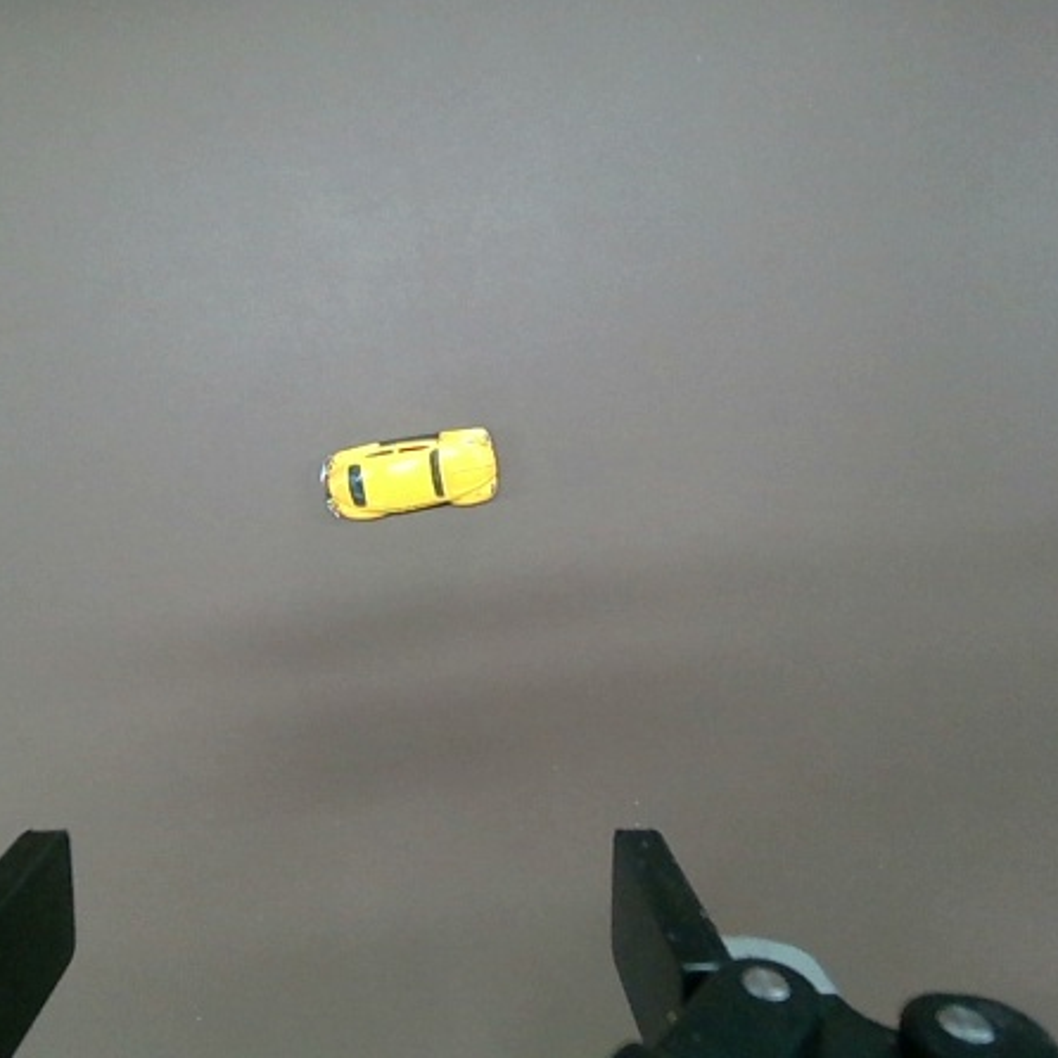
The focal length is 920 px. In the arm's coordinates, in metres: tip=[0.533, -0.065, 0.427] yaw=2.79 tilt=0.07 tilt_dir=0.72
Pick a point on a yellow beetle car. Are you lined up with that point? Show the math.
Yellow beetle car: pixel (409, 475)
Going straight down, the gripper lands at: (410, 500)
Gap right in the picture ≈ 0.000 m
Gap up in the picture ≈ 0.016 m
Picture right, in the arm's axes = (cos(yaw), sin(yaw)) = (cos(2.79), sin(2.79)) = (-0.939, 0.344)
Picture up, in the arm's axes = (-sin(yaw), cos(yaw)) = (-0.344, -0.939)
Move = gap right * picture right + gap up * picture up = 0.000 * (-0.939, 0.344) + 0.016 * (-0.344, -0.939) = (-0.006, -0.015) m
New position = tip + move = (0.533, -0.065) + (-0.006, -0.015) = (0.527, -0.080) m
Length of the move = sqrt((-0.006)^2 + (-0.015)^2) = 0.016 m
Lined up (within 0.02 m)? 0.016 < 0.02, so yes
